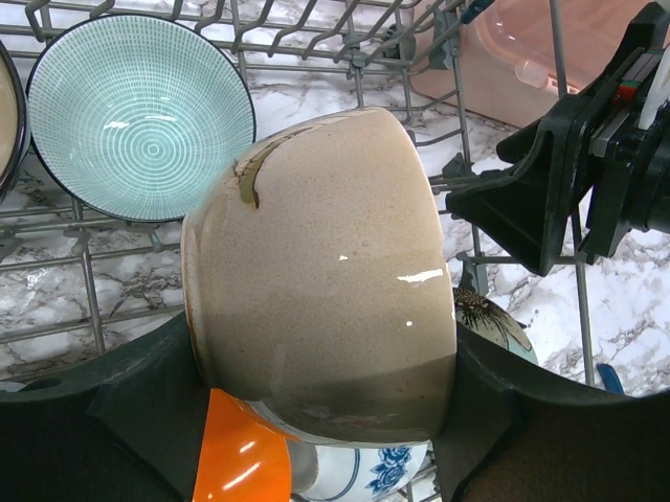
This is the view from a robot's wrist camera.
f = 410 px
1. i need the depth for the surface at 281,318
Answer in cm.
About 9.7 cm
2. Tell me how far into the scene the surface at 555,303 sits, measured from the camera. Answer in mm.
About 464 mm
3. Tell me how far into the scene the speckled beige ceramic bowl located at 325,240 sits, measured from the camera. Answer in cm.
About 9.7 cm
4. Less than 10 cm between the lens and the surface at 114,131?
No
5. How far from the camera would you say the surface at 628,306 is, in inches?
About 20.6 in
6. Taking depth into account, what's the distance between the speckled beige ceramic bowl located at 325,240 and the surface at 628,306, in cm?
About 57.4 cm
